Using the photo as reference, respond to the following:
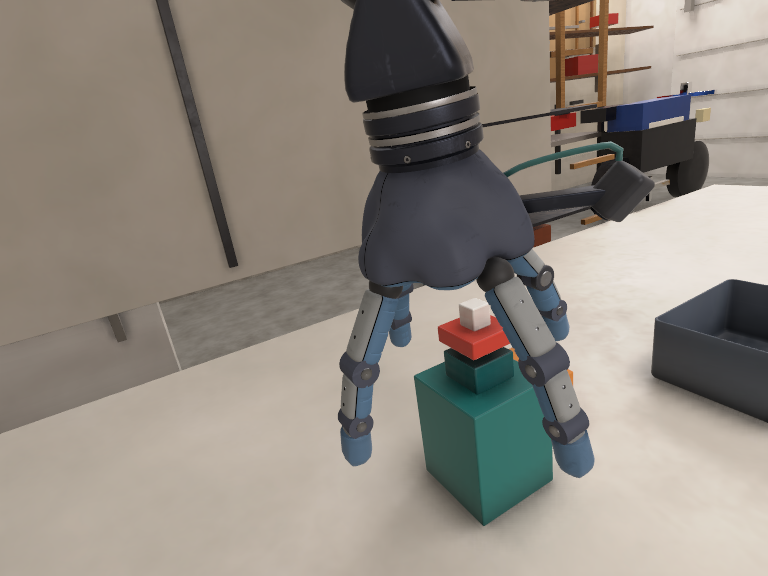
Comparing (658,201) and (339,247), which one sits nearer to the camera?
(339,247)

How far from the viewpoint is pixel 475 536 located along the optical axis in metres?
0.439

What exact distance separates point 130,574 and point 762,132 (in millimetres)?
7427

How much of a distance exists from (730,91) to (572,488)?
723.8cm

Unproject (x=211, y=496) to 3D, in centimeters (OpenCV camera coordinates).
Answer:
(-20.7, 25.0, 54.0)

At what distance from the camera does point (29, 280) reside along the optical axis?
125.8cm

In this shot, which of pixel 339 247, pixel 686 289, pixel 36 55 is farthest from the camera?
pixel 339 247

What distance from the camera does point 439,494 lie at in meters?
0.494

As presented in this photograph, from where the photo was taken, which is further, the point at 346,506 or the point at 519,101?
the point at 519,101

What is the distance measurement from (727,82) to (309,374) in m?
7.218

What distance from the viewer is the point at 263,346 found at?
0.911 meters

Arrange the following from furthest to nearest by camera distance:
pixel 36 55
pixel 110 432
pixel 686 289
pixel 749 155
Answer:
pixel 749 155 > pixel 36 55 > pixel 686 289 > pixel 110 432

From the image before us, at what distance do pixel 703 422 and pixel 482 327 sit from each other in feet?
1.079

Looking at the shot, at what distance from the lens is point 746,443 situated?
0.499 meters

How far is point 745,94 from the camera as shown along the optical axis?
18.342 ft

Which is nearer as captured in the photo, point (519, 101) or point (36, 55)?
point (36, 55)

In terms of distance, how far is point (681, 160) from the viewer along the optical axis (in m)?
4.868

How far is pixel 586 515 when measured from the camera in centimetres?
44.3

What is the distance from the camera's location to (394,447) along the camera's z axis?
575mm

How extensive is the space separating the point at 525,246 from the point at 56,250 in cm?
144.6

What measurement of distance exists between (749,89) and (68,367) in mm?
7384

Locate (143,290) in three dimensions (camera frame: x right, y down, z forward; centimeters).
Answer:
(-75.2, 0.8, 140.8)

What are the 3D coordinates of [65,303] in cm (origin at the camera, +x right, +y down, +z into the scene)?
(-92.9, 4.5, 131.3)
